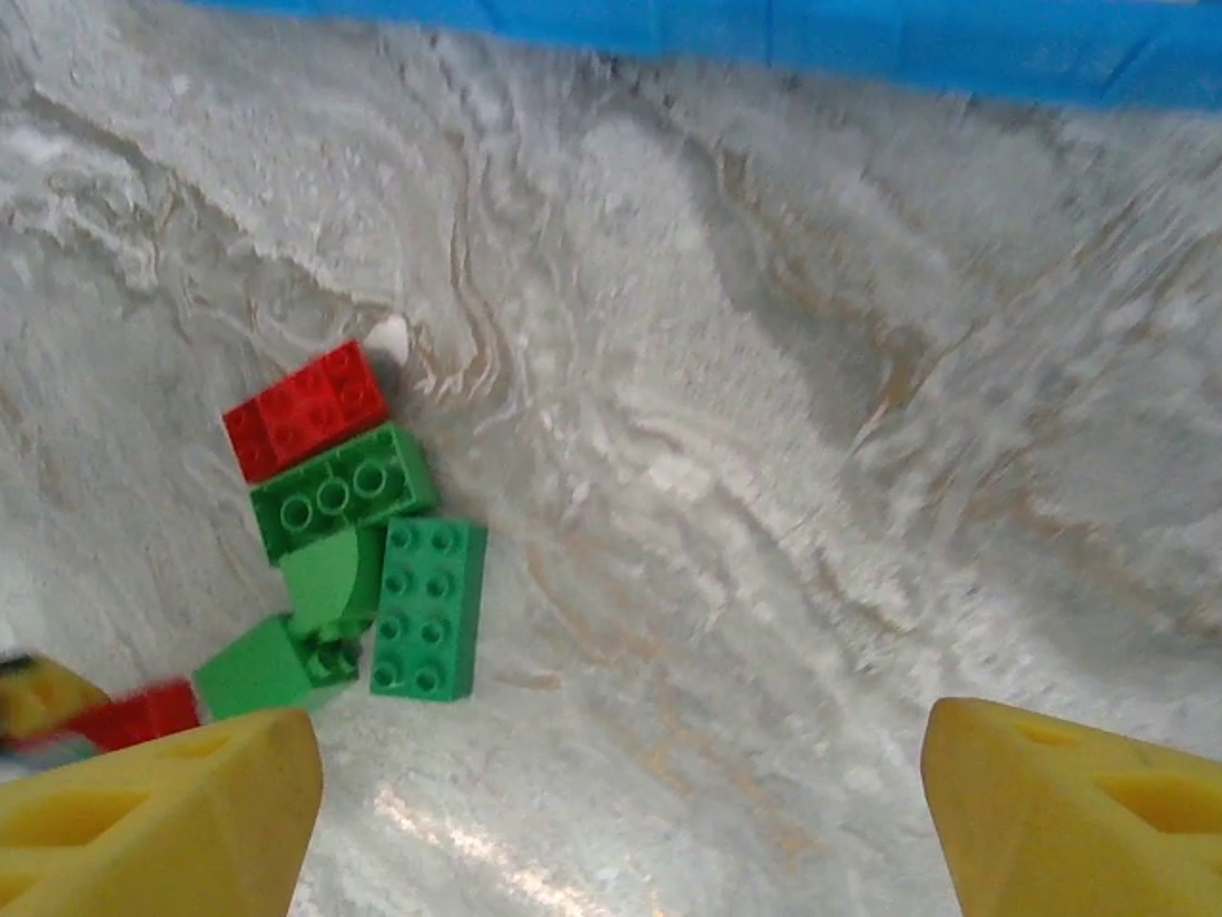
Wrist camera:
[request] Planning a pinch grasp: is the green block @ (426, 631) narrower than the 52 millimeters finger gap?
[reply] yes
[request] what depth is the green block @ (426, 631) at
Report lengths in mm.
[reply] 262 millimeters
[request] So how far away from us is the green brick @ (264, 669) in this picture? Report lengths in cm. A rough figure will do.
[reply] 26 centimeters
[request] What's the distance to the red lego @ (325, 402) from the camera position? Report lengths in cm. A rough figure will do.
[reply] 29 centimeters
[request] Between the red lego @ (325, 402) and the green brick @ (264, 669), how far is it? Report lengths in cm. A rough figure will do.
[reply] 10 centimeters
